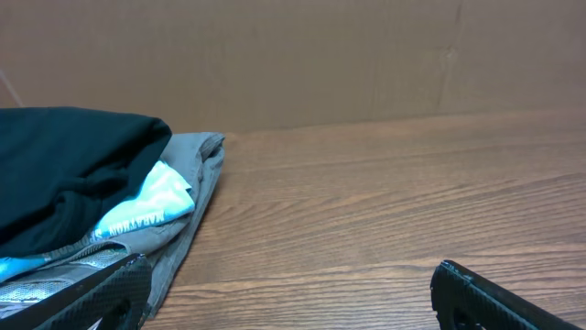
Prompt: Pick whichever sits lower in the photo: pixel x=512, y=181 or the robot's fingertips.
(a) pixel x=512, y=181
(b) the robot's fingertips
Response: (b) the robot's fingertips

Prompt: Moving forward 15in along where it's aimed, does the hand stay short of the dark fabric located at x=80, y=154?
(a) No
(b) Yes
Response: (a) No

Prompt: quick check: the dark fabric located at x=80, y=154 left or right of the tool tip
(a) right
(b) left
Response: (b) left

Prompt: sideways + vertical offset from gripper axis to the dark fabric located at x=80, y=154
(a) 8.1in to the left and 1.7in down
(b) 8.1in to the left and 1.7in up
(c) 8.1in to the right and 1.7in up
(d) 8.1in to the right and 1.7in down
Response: (a) 8.1in to the left and 1.7in down

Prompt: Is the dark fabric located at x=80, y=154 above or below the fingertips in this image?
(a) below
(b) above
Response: (b) above

